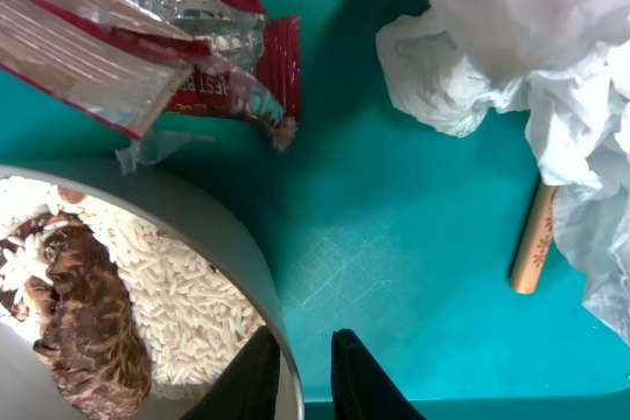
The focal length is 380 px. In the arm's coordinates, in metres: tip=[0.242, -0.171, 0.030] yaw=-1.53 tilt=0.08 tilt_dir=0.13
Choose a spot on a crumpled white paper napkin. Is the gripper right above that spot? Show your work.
Crumpled white paper napkin: at (585, 139)
Where the gripper would land: (305, 271)
Error right in the picture ≈ 0.063 m
Error up in the picture ≈ 0.050 m
Picture right, in the arm's axes = (cos(yaw), sin(yaw)) = (cos(-1.53), sin(-1.53)) = (0.041, -0.999)
Picture up, in the arm's axes = (-sin(yaw), cos(yaw)) = (0.999, 0.041)
Move = error right × picture right + error up × picture up = 0.063 × (0.041, -0.999) + 0.050 × (0.999, 0.041) = (0.053, -0.061) m
New position = tip + move = (0.242, -0.171) + (0.053, -0.061) = (0.295, -0.232) m
Distance to move = √(0.053² + (-0.061)²) = 0.081 m
Lined up (within 0.02 m)? 0.081 ≥ 0.02, so no
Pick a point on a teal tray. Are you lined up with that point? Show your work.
Teal tray: at (399, 268)
Where the gripper would land: (305, 271)
Error right in the picture ≈ 0.032 m
Error up in the picture ≈ 0.002 m
Picture right, in the arm's axes = (cos(yaw), sin(yaw)) = (cos(-1.53), sin(-1.53)) = (0.041, -0.999)
Picture up, in the arm's axes = (-sin(yaw), cos(yaw)) = (0.999, 0.041)
Move = error right × picture right + error up × picture up = 0.032 × (0.041, -0.999) + 0.002 × (0.999, 0.041) = (0.003, -0.032) m
New position = tip + move = (0.242, -0.171) + (0.003, -0.032) = (0.245, -0.203) m
Distance to move = √(0.003² + (-0.032)²) = 0.032 m
Lined up (within 0.02 m)? 0.032 ≥ 0.02, so no
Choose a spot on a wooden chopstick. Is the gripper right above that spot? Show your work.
Wooden chopstick: at (537, 238)
Where the gripper would land: (305, 271)
Error right in the picture ≈ 0.072 m
Error up in the picture ≈ 0.016 m
Picture right, in the arm's axes = (cos(yaw), sin(yaw)) = (cos(-1.53), sin(-1.53)) = (0.041, -0.999)
Picture up, in the arm's axes = (-sin(yaw), cos(yaw)) = (0.999, 0.041)
Move = error right × picture right + error up × picture up = 0.072 × (0.041, -0.999) + 0.016 × (0.999, 0.041) = (0.019, -0.071) m
New position = tip + move = (0.242, -0.171) + (0.019, -0.071) = (0.261, -0.242) m
Distance to move = √(0.019² + (-0.071)²) = 0.073 m
Lined up (within 0.02 m)? 0.073 ≥ 0.02, so no
